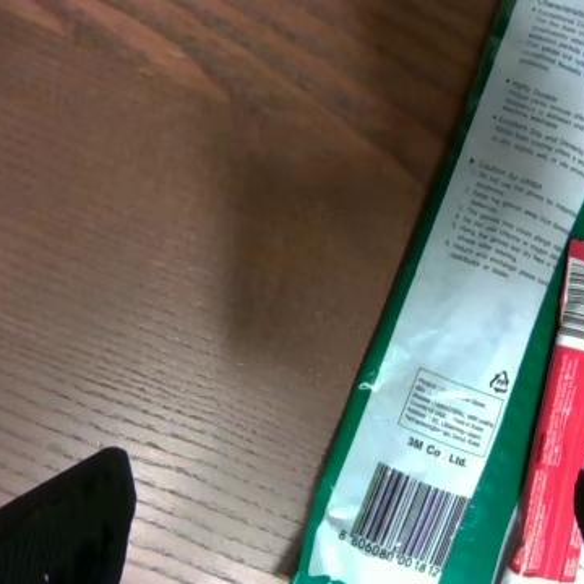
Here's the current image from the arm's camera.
Question: Gripper needs to go left or right to reach the black printed barcode?
1. right
2. left
Answer: 1

Question: Seen from my wrist camera, is the black printed barcode above or below my line, and how far?
1. 3 inches down
2. 3 inches up
Answer: 1

